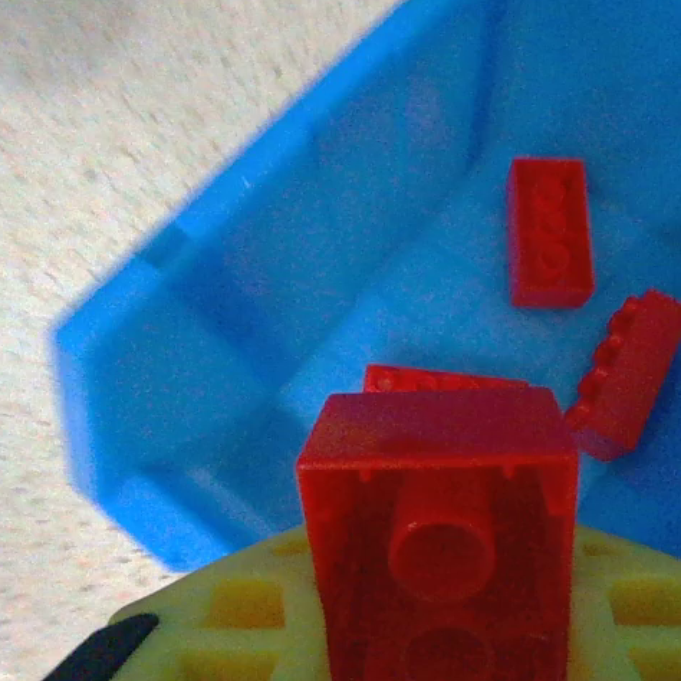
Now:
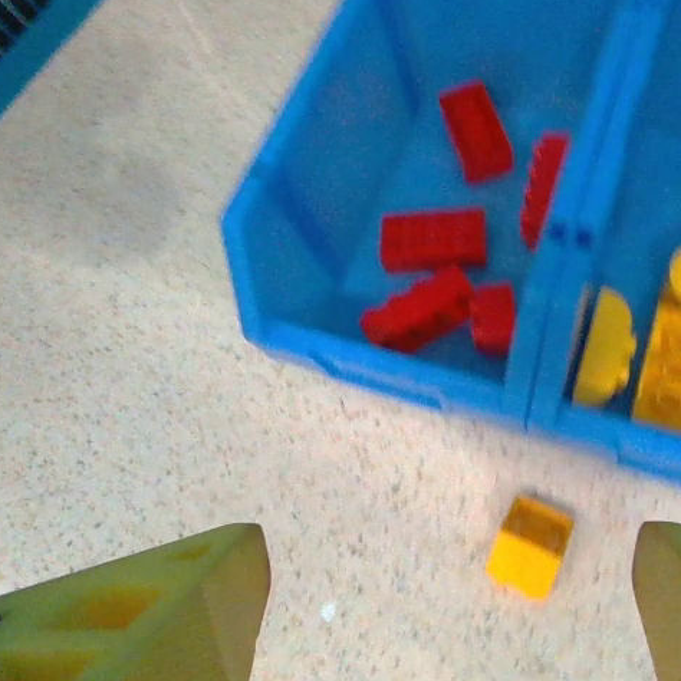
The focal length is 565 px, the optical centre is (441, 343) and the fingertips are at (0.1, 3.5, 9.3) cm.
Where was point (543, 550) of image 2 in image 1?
out of view
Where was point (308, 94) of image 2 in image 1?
[315, 123]
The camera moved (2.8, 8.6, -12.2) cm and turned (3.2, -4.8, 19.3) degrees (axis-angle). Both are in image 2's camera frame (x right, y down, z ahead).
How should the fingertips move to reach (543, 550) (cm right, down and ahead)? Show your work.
Same point in image 1: out of view, so can't triangulate
Depth by eye ≈ 25.8 cm
Right of the camera = (x − centre x) × depth / focal length = (543 − 441) × 25.8 / 565 = 4.7 cm
Down from the camera = (y − centre y) × depth / focal length = (550 − 343) × 25.8 / 565 = 9.5 cm
From the fingertips = (right, down, depth) − fingertips = (4.7, 9.5, 25.8) − (0.1, 3.5, 9.3) = (4.6, 6.0, 16.5) cm
Between the fingers? no
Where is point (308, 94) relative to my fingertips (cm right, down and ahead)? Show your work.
Same point in image 1: (315, 123)
Lens distortion: small
Corrected for the turn = (315, 123) rotated by (-3.2, 4.8, -19.3) degrees = (307, 206)
Shift in y = 206 − 94 = 112 px
Pixels from centre = 206 − 343 = -137 px
Depth = (focal length × move down − pixels from centre × move ahead) / shift = (565 × 8.6 − (-137) × (-12.2)) / 112 = (4859 − 1671.4) / 112 = 3187.6 / 112 = 28.5 cm
Right of the camera ≈ -6.8 cm
Down from the camera ≈ -12.7 cm
From the fingertips = (right, down, depth) − fingertips = (-6.8, -12.7, 28.5) − (0.1, 3.5, 9.3) = (-6.9, -16.2, 19.2) cm
Between the fingers? no
